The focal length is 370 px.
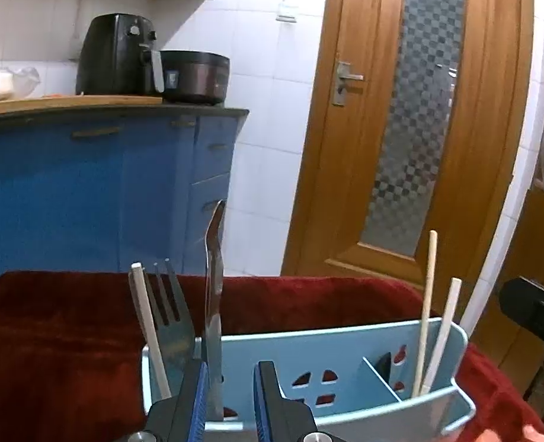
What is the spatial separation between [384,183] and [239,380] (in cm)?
137.0

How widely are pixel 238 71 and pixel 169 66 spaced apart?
1.078 feet

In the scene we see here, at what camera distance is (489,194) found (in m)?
1.31

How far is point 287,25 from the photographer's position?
4.466 ft

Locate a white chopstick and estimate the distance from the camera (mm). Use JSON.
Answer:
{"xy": [147, 327], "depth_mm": 144}

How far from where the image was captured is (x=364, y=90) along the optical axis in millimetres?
1363

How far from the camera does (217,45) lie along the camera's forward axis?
4.747ft

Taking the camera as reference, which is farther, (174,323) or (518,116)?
(518,116)

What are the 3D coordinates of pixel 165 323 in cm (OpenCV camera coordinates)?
(-4.9, 4.7, 15.8)

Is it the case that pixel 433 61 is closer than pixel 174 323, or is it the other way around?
pixel 174 323

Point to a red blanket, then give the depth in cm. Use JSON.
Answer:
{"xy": [53, 356], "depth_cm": 25.8}

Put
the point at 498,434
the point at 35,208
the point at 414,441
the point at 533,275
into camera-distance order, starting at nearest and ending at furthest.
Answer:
the point at 414,441 < the point at 498,434 < the point at 35,208 < the point at 533,275

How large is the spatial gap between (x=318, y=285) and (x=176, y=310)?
1.101 feet

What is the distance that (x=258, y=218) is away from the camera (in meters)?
1.61

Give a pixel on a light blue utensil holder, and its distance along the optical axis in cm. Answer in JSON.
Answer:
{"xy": [337, 362], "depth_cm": 19.8}

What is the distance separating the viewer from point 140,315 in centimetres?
14.1

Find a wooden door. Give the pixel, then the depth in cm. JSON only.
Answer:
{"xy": [414, 108], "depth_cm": 133.4}

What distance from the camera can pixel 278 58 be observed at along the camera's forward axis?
1409 millimetres

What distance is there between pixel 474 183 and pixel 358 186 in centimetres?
49.2

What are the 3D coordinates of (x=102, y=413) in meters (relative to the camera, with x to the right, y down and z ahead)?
(-0.123, 0.138, 0.219)

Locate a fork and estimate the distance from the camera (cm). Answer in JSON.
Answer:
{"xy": [171, 309], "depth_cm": 15.5}

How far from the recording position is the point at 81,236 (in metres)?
0.73
